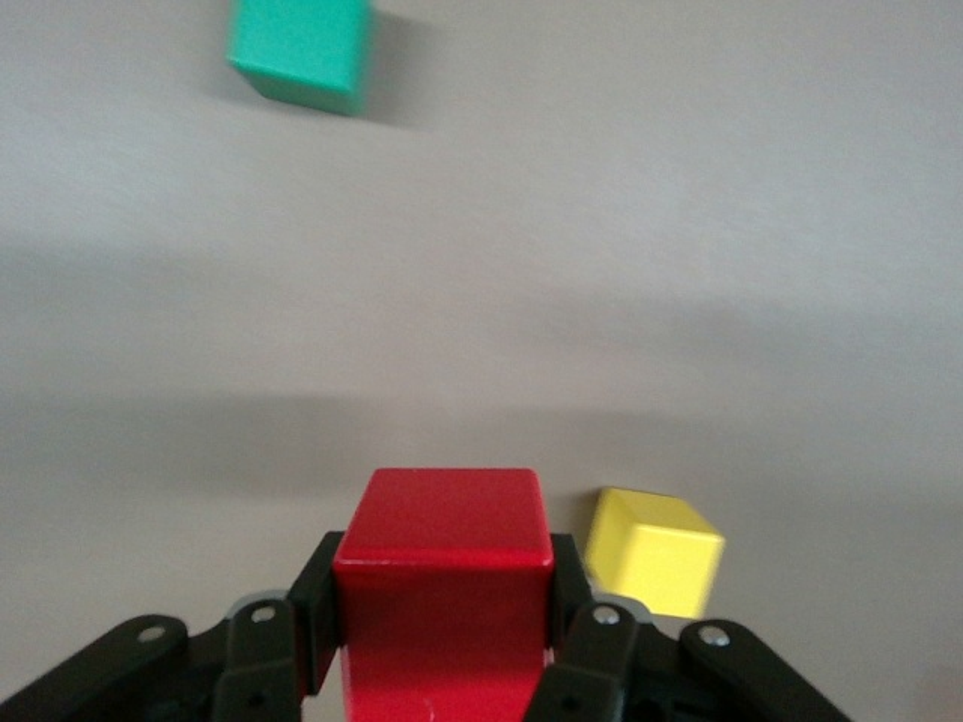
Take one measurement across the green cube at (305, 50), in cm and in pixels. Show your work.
Real span: about 5.5 cm
Edge pixels: (229, 42), (366, 58)
Apparent span = sqrt((366 - 229)^2 + (58 - 42)^2) = 138 px
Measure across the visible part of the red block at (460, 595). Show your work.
Real span: about 4.8 cm
Edge pixels: (339, 595), (548, 595)
Apparent span = 548 - 339 = 209 px
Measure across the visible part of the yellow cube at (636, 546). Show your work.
Real span: about 7.0 cm
Edge pixels: (590, 533), (714, 570)
Apparent span = sqrt((714 - 590)^2 + (570 - 533)^2) = 129 px
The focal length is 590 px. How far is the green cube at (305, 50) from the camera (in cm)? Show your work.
Distance = focal length * real span / apparent span = 590 * 5.5 / 138 = 23.5 cm
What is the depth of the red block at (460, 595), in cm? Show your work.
Distance = focal length * real span / apparent span = 590 * 4.8 / 209 = 13.6 cm
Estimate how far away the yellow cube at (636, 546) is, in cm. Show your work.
Distance = focal length * real span / apparent span = 590 * 7.0 / 129 = 32.0 cm
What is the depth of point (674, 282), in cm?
32.5
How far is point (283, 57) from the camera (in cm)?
23.7
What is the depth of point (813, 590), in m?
0.374
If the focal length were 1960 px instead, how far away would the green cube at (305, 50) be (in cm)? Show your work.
Distance = focal length * real span / apparent span = 1960 * 5.5 / 138 = 78.1 cm
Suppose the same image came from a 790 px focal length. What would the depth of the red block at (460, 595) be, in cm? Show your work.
Distance = focal length * real span / apparent span = 790 * 4.8 / 209 = 18.1 cm
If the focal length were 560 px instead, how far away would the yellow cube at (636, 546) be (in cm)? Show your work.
Distance = focal length * real span / apparent span = 560 * 7.0 / 129 = 30.4 cm
